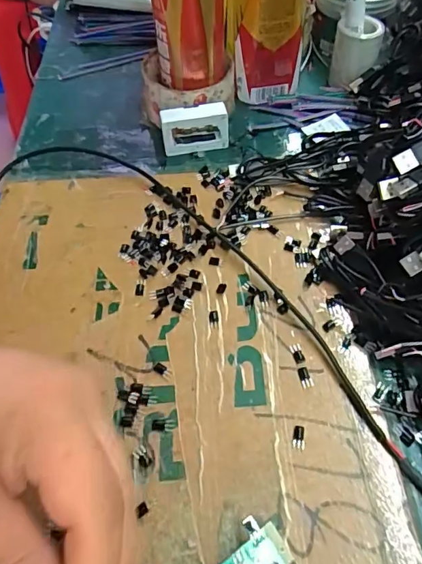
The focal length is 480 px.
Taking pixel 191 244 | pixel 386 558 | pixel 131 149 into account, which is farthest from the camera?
pixel 131 149

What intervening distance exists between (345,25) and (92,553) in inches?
17.17

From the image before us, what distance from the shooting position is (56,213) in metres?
0.376

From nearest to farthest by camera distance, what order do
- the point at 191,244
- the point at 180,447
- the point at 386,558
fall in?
the point at 386,558
the point at 180,447
the point at 191,244

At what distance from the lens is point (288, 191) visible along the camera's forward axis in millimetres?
380

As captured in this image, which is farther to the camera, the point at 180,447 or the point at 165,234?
the point at 165,234

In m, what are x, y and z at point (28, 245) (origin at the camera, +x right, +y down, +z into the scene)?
(-0.136, -0.029, 0.362)

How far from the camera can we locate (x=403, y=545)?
0.833ft

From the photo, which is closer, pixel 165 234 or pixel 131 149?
pixel 165 234

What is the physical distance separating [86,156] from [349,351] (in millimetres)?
267

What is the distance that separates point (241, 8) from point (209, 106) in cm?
8.8

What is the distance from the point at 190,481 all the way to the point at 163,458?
0.019 m

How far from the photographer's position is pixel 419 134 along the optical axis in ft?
0.896

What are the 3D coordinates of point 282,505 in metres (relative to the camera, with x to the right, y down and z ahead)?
(0.037, 0.113, 0.266)

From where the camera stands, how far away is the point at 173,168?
0.406 m

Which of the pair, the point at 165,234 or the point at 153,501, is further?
the point at 165,234

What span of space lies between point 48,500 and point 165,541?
4.24 inches

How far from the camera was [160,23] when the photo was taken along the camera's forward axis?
1.168 feet

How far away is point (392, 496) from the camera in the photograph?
265 mm

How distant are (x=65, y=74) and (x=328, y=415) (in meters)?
0.412

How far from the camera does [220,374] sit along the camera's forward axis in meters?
0.304

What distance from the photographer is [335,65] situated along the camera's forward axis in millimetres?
446

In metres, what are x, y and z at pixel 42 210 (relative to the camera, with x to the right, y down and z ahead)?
(-0.133, -0.058, 0.379)
